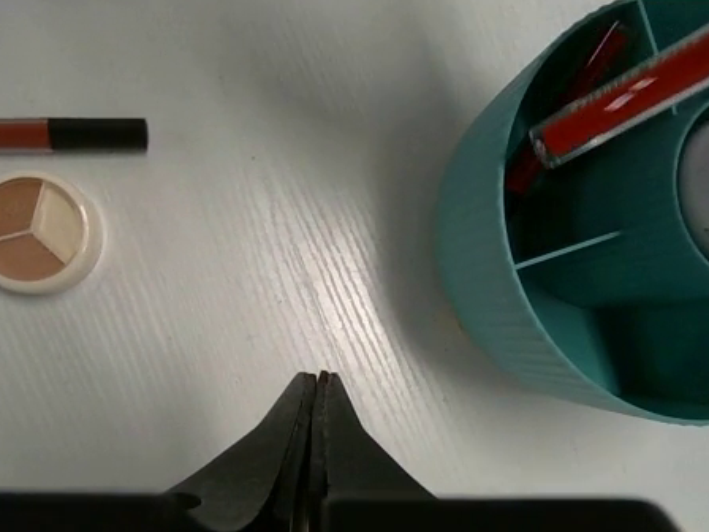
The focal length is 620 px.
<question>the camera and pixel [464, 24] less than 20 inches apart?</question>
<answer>yes</answer>
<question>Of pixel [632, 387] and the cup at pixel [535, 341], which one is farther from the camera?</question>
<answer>pixel [632, 387]</answer>
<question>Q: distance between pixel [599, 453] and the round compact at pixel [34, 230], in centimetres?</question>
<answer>27.2 centimetres</answer>
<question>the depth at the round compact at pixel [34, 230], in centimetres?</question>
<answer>24.3 centimetres</answer>
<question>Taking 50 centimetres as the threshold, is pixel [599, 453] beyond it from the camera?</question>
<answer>no</answer>
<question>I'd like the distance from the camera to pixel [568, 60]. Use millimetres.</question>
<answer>224 millimetres</answer>
